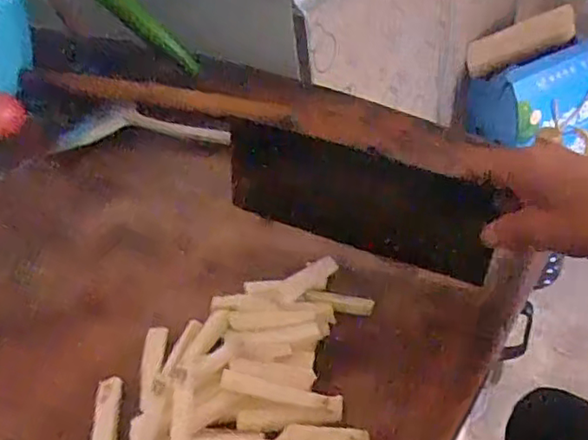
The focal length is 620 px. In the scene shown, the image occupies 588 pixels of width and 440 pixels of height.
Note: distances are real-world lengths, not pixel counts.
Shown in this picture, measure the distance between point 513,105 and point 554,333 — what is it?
433mm

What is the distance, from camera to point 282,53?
80.0cm

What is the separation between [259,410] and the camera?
1.274ft

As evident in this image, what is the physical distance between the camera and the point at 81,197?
57.3 cm

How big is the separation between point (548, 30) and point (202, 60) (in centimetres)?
89.5

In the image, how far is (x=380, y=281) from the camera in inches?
18.28

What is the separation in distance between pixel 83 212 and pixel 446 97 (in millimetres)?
868

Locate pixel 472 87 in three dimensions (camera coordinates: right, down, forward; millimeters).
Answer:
(339, -252, 1156)

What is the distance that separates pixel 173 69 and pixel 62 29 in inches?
4.77

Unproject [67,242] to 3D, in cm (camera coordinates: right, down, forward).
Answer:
(-19.3, 1.9, 54.1)

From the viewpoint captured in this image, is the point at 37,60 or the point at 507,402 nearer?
the point at 37,60

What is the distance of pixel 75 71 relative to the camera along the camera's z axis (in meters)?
0.681

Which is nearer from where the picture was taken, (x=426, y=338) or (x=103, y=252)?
(x=426, y=338)

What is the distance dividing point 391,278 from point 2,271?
0.315 meters

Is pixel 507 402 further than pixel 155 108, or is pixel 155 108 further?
pixel 507 402

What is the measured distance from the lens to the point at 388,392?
42.1cm

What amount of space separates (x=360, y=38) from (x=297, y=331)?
59.1cm

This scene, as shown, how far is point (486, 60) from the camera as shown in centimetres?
123.7

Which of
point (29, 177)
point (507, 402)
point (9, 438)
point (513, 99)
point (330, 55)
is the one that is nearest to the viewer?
point (9, 438)

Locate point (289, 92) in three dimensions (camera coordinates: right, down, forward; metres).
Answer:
(-0.004, -0.129, 0.624)

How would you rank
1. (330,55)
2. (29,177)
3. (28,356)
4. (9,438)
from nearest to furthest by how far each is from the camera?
(9,438)
(28,356)
(29,177)
(330,55)

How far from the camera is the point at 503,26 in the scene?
47.68 inches

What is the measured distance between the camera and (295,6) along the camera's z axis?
70.9 cm
